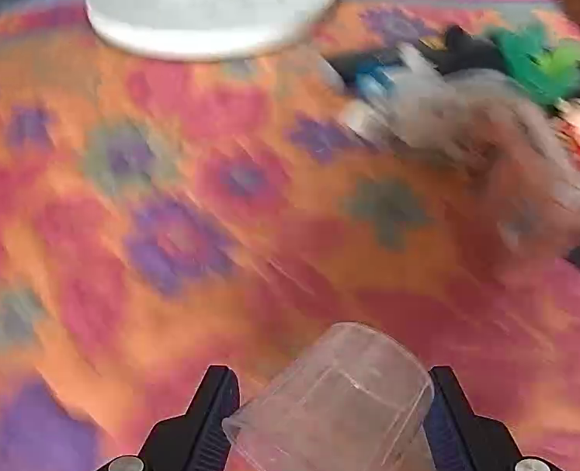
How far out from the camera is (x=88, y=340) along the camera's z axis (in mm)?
140

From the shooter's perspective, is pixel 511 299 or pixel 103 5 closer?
pixel 511 299

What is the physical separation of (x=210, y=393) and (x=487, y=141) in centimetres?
13.5

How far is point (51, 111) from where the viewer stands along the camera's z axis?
0.648ft

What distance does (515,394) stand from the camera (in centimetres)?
14.1

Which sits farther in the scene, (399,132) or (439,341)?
(399,132)

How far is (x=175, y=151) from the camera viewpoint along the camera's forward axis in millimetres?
189

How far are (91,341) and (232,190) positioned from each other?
77 millimetres

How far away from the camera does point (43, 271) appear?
0.153 m

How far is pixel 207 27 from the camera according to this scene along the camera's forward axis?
223mm

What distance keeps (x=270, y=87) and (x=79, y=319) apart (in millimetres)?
135

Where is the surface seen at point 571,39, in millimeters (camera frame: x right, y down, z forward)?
(211, -154, 297)

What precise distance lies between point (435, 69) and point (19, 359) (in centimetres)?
19.8

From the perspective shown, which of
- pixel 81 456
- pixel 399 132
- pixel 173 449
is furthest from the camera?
pixel 399 132

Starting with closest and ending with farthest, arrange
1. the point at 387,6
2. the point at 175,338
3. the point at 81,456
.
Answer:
the point at 81,456 < the point at 175,338 < the point at 387,6

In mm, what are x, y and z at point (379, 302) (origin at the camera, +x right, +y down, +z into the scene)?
(30, 22, 158)

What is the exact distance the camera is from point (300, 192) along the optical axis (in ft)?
0.599

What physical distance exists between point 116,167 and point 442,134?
5.16 inches

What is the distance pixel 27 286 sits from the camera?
0.487 feet

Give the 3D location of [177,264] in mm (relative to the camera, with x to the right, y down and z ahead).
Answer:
(-39, 10, 160)

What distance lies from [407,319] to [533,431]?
0.193ft

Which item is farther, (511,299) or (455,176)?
(455,176)

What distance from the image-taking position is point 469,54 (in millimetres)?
187
